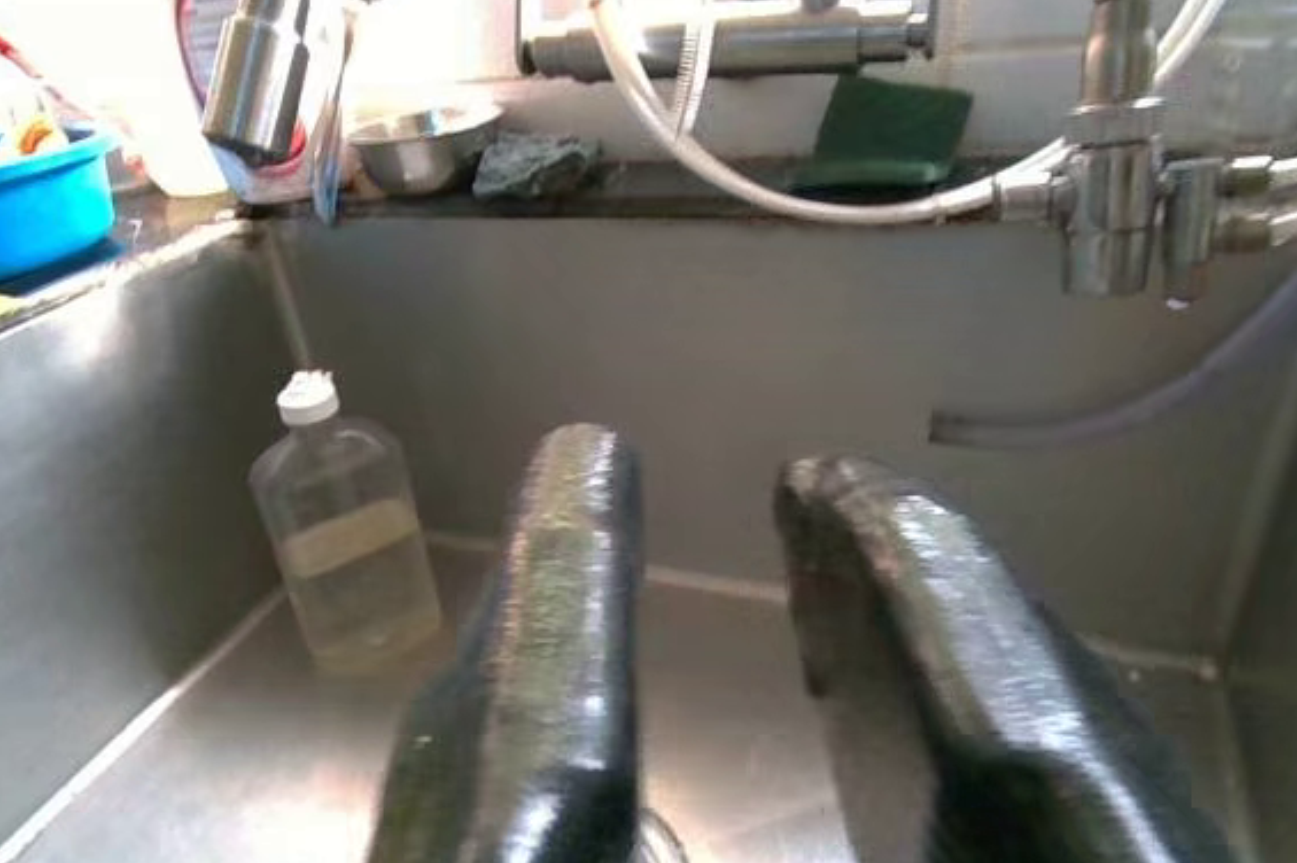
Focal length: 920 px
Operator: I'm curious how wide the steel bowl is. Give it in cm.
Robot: 6.9 cm
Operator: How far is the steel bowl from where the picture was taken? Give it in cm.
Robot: 46.1 cm
